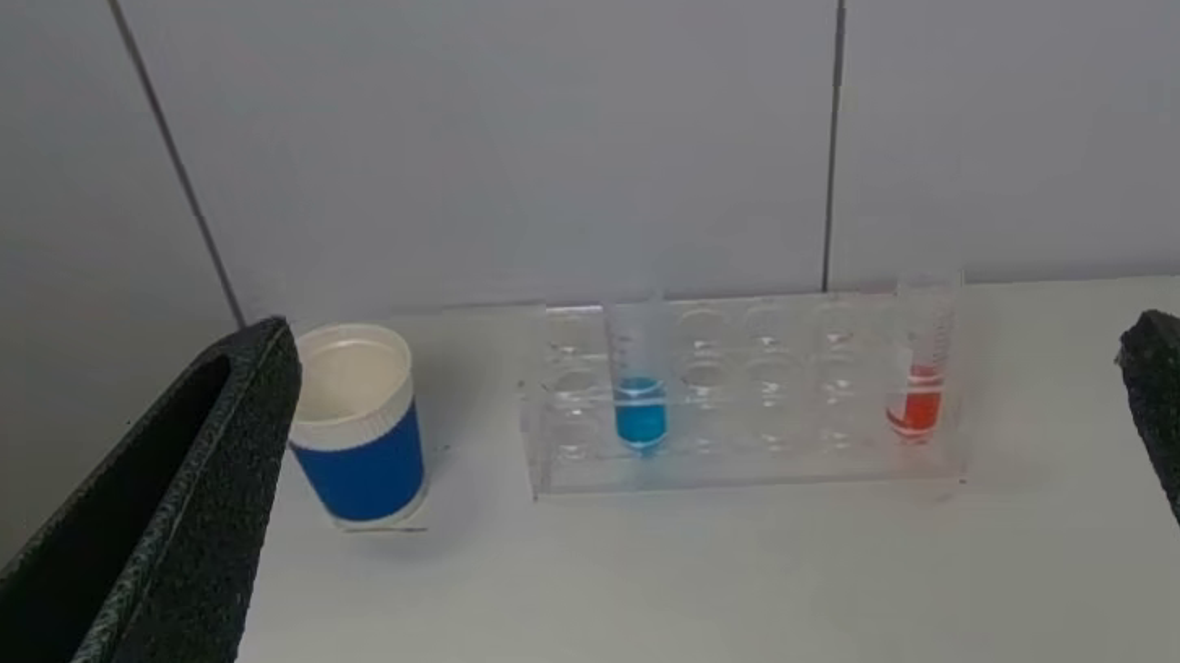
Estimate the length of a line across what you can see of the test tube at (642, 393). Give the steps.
Real size: about 8.4 cm
Edges: (633, 301), (648, 450)
Apparent size = sqrt((648 - 633)^2 + (450 - 301)^2) = 150 px
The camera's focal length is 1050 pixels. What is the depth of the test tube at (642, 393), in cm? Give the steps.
Depth = focal length * real size / apparent size = 1050 * 8.4 / 150 = 58.8 cm
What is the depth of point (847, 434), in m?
0.594
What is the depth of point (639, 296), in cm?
72.7
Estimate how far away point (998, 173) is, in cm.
65.5
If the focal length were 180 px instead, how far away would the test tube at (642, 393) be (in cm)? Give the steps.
Depth = focal length * real size / apparent size = 180 * 8.4 / 150 = 10.1 cm
